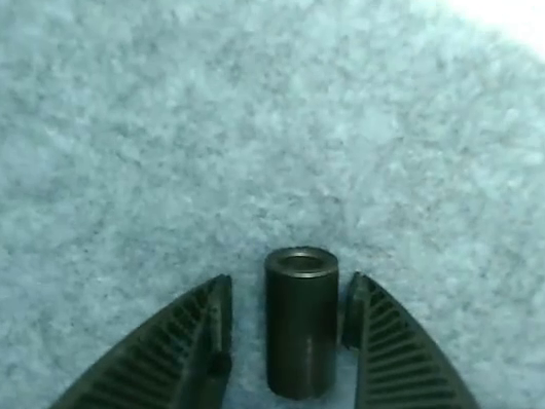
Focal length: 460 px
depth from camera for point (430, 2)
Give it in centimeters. 10.1 cm.
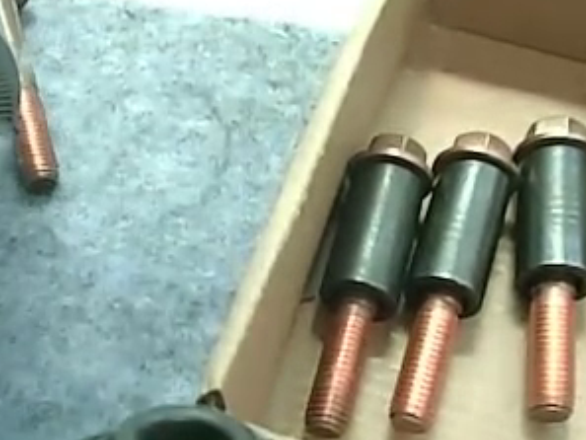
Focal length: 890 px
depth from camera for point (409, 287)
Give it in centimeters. 20.1 cm.
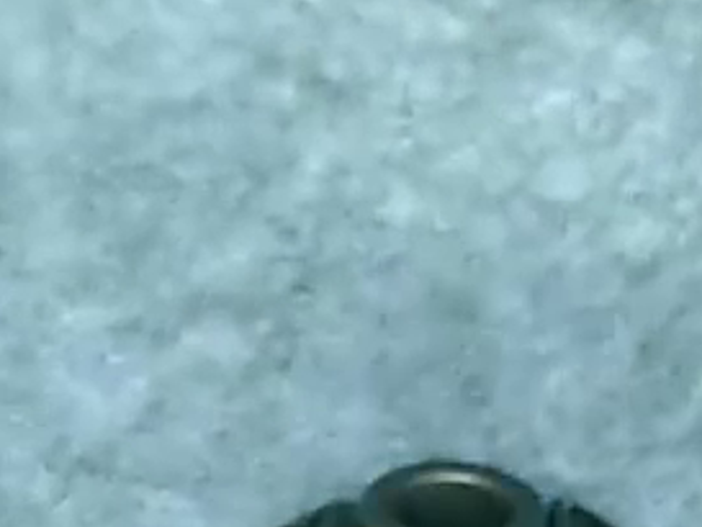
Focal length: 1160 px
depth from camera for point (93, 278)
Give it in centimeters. 11.1 cm.
